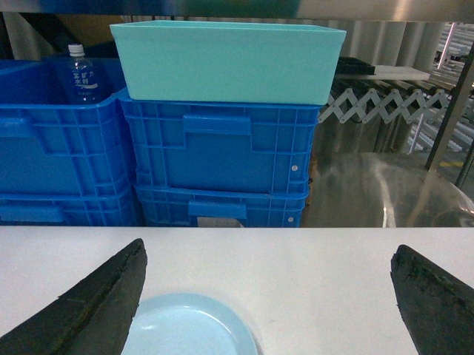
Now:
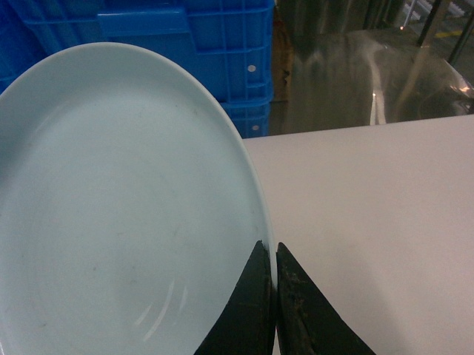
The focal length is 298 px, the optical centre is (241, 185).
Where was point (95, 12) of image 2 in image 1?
[181, 115]
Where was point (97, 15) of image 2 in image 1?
[183, 116]
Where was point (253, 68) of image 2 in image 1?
[296, 168]
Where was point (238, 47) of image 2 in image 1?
[286, 150]
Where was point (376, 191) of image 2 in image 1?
hidden
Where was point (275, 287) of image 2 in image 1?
on the gripper
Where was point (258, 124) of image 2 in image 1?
[293, 216]
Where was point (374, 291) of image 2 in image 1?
out of view
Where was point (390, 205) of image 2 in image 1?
hidden
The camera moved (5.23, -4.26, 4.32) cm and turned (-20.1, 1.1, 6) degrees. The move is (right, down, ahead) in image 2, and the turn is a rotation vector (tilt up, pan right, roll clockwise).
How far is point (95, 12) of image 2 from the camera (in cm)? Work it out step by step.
Same point in image 1: (181, 115)
Lens distortion: small
Without the rotation = (181, 115) rotated by (20.1, -1.1, -6) degrees = (151, -3)
Parallax in x = 151 - 95 = 56 px
Pixels from centre = 151 - 241 = -90 px
Depth = (focal length * move right - pixels from centre * move ahead) / parallax = (298 * 5.23 - (-90) * 4.32) / 56 = (1558.54 - (-388.8)) / 56 = 1947.34 / 56 = 34.8 cm
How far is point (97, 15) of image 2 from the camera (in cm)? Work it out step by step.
Same point in image 1: (183, 116)
Lens distortion: small
Without the rotation = (183, 116) rotated by (20.1, -1.1, -6) degrees = (153, -1)
Parallax in x = 153 - 97 = 56 px
Pixels from centre = 153 - 241 = -88 px
Depth = (focal length * move right - pixels from centre * move ahead) / parallax = (298 * 5.23 - (-88) * 4.32) / 56 = (1558.54 - (-380.16)) / 56 = 1938.7 / 56 = 34.6 cm
